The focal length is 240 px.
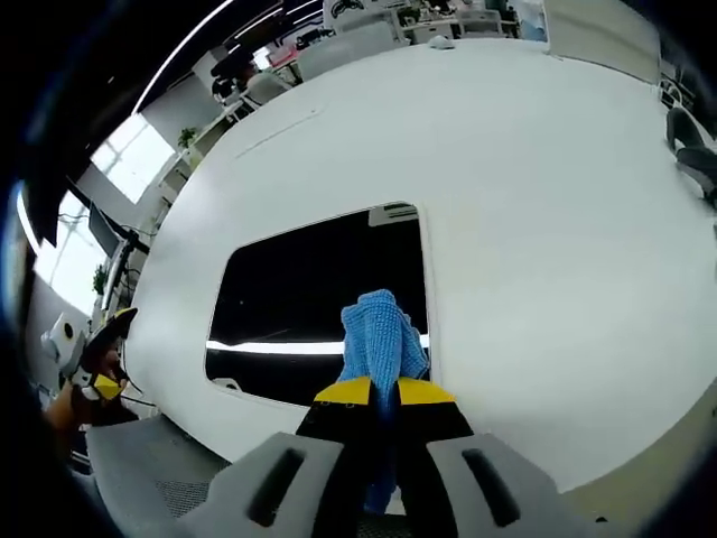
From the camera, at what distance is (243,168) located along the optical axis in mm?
420

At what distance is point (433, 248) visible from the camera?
163 mm

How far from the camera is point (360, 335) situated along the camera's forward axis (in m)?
0.12

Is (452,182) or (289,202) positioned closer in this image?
(452,182)

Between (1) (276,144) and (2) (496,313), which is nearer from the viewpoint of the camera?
(2) (496,313)

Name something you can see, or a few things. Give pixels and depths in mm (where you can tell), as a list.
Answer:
- blue cleaning cloth [381, 333]: 106 mm
- rectangular mirror [317, 304]
- large round white table [539, 191]: 152 mm

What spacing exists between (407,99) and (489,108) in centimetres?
14.2

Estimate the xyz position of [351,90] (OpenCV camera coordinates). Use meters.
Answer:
(-0.048, -0.435, 0.441)

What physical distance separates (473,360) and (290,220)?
0.22 metres

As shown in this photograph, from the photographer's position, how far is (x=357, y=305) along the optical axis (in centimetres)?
12.5

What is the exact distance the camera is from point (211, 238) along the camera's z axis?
0.32 meters

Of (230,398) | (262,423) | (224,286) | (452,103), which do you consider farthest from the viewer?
(452,103)

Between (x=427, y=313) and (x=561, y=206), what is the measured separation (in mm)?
142

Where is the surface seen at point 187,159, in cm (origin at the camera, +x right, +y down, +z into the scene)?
(-308.7, -187.8, 272.2)

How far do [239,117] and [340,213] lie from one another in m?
4.14

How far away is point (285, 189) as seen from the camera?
28.6 cm

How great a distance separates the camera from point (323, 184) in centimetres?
25.5

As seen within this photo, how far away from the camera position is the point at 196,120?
3.20m
